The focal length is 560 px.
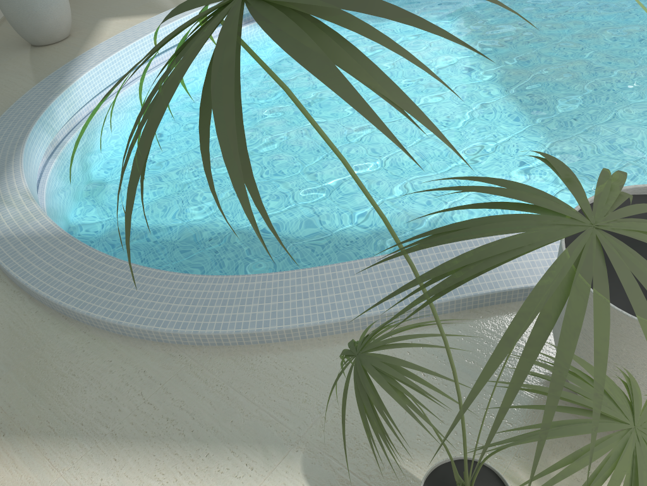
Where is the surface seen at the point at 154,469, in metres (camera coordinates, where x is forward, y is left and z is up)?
(1.99, 0.60, -0.81)

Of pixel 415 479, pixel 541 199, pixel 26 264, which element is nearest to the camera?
pixel 541 199

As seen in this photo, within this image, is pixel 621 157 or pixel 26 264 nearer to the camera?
pixel 26 264

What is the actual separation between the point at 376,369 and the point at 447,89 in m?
3.61

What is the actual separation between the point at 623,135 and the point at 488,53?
161 cm

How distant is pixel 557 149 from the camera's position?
365 cm

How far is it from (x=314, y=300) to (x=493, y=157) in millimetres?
1871

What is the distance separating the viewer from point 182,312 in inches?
96.8

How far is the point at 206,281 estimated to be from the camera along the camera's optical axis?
2.59 meters

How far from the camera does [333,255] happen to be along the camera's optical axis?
10.3ft

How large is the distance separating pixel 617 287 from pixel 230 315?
1496 millimetres

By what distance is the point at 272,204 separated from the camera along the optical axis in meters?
3.56

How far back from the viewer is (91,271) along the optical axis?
2.74 meters

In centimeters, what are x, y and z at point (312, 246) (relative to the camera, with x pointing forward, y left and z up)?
(321, 6, -2)

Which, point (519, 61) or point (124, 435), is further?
point (519, 61)

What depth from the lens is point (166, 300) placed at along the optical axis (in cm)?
252

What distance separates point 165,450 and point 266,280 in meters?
0.83

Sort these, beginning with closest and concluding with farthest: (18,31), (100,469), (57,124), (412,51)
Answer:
(100,469)
(57,124)
(412,51)
(18,31)

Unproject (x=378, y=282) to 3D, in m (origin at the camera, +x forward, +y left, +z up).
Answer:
(2.45, -0.24, -0.17)

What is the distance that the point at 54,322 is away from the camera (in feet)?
8.59

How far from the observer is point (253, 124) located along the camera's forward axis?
439cm

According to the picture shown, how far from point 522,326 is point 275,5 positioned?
1.40 feet

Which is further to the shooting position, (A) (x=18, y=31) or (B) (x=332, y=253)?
(A) (x=18, y=31)
